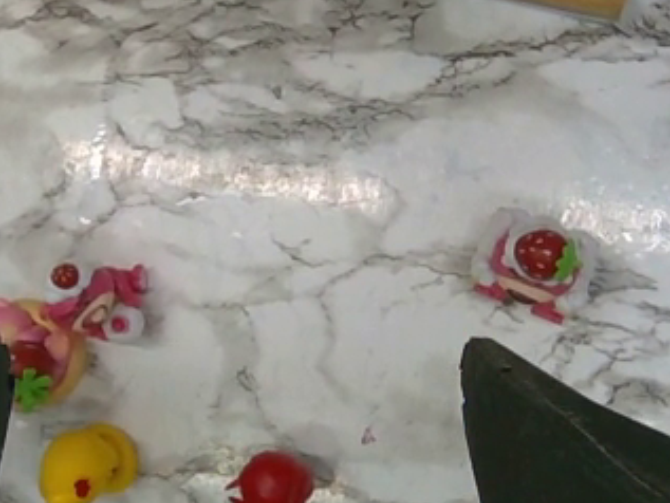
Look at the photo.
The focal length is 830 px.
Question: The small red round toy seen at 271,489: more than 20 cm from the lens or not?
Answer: Yep

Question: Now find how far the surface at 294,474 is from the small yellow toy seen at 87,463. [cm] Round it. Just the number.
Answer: 10

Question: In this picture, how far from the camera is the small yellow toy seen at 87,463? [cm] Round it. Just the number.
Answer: 40

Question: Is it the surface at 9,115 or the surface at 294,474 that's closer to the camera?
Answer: surface at 294,474

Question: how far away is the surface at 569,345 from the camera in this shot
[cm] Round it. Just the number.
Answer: 40

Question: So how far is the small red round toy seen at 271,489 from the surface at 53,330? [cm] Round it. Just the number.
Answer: 15

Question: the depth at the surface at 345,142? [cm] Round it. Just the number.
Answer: 43

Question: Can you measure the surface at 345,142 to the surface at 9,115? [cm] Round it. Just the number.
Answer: 20

